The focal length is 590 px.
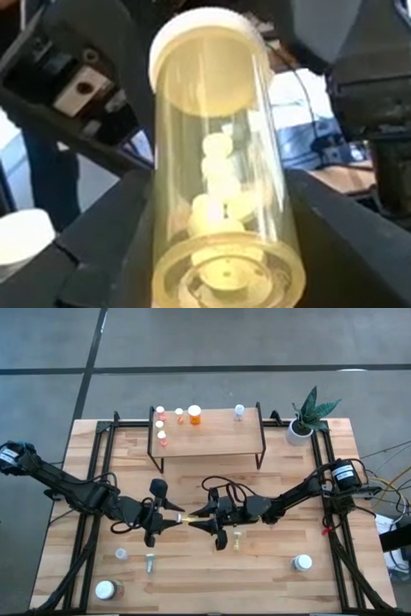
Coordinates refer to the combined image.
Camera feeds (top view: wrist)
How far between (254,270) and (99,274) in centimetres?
2.8

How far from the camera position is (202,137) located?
0.327ft

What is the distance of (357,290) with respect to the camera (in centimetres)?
7.6

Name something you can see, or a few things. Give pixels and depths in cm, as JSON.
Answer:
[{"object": "yellow vial", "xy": [217, 166], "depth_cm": 9.5}]

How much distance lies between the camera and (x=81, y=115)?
21.8 centimetres

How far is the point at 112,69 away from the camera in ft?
0.616

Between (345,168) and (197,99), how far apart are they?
0.565 m

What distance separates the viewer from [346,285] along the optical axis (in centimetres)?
7.9

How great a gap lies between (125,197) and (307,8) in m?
0.052

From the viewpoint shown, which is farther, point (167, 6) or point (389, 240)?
point (167, 6)

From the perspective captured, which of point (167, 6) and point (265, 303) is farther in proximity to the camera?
point (167, 6)

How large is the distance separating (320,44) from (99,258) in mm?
62

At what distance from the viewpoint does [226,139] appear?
0.099 meters

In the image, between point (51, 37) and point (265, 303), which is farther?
point (51, 37)

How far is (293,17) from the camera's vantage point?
0.109m

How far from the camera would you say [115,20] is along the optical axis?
0.163m

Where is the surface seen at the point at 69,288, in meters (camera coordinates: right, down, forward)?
(-0.015, 0.014, 0.064)

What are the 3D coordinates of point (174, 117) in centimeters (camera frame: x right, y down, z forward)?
(-0.6, -0.7, 10.6)
